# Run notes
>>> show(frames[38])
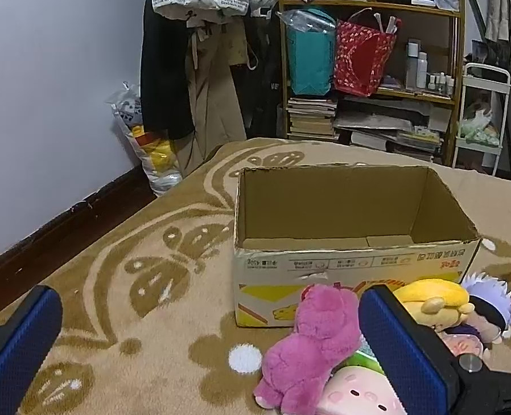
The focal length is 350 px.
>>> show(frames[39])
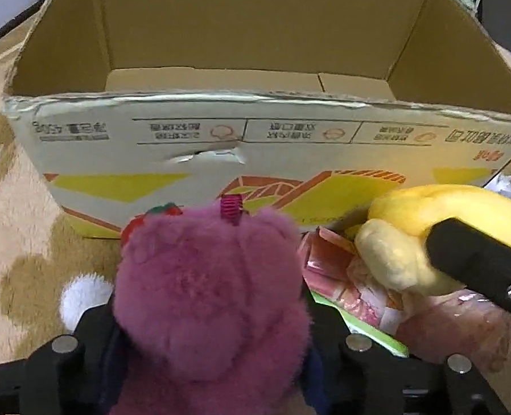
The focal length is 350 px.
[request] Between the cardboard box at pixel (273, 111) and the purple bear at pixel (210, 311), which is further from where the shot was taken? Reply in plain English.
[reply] The cardboard box is deeper.
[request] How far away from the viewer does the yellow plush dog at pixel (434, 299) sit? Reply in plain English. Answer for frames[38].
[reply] The yellow plush dog at pixel (434, 299) sits about 26.0 cm away.
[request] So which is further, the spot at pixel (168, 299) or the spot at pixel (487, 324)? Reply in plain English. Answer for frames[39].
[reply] Looks like the spot at pixel (487, 324).
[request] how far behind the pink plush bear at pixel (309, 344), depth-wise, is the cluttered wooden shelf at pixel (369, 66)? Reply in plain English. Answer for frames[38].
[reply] My estimate is 84.3 cm.
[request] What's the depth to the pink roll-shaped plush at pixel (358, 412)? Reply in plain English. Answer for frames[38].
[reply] Somewhere near 22.1 cm.
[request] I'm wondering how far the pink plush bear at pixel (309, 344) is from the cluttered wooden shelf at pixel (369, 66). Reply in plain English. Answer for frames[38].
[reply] Straight line: 108.5 cm.
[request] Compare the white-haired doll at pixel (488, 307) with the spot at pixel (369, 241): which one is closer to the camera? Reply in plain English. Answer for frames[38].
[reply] The white-haired doll at pixel (488, 307) sits closer.
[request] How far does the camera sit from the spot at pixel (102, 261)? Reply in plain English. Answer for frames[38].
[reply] Around 44.7 cm.
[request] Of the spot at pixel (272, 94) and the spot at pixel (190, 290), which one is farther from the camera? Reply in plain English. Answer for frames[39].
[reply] That would be the spot at pixel (272, 94).
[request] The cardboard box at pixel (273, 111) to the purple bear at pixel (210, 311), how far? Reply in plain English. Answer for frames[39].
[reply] It comes to 6.1 cm.
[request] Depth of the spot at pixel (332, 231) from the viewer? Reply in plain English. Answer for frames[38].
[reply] Its depth is about 46.0 cm.
